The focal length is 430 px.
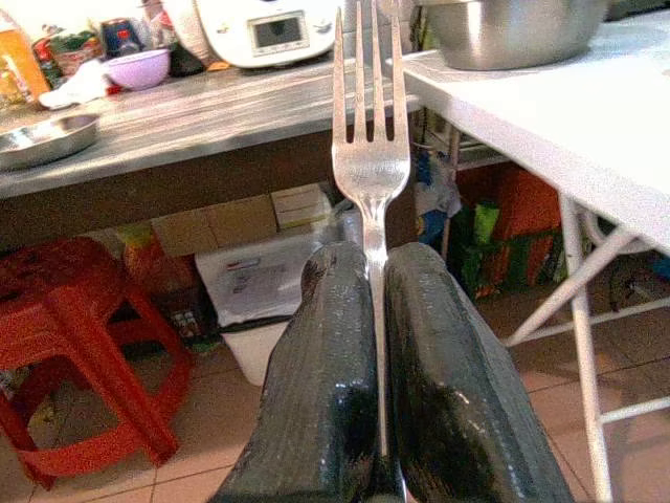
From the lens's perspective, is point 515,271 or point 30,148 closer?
point 30,148

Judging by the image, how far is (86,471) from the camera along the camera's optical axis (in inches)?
34.78

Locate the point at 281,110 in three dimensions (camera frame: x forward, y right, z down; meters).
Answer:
(0.555, -0.069, -0.175)

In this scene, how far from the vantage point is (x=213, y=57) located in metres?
1.023

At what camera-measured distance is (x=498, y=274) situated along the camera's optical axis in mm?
1088

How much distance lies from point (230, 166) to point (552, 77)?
1.310ft

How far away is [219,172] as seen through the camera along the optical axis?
53.2 centimetres

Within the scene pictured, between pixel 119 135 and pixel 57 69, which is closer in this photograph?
pixel 119 135

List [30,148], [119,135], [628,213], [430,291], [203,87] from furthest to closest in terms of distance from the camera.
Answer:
1. [203,87]
2. [119,135]
3. [30,148]
4. [628,213]
5. [430,291]

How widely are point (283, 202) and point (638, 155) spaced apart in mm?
877

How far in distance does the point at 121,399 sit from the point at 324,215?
2.066ft

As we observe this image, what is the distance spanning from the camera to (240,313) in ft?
3.052

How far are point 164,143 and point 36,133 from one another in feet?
0.767

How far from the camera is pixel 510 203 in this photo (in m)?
0.981

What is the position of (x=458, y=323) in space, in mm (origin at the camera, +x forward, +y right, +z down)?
(66, 19, 12)

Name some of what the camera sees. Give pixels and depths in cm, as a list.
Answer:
- fork (369, 157): 12.1 cm

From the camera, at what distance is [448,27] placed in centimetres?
58.8

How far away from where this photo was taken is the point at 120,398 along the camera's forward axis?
84.9 cm
